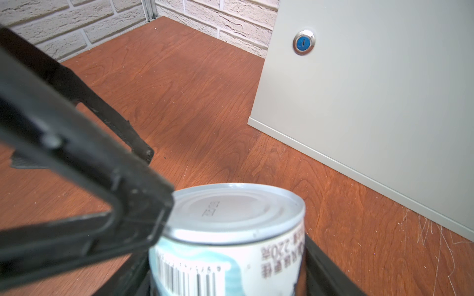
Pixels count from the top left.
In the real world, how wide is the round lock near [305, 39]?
2.5 cm
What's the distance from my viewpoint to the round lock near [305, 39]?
20.2 cm
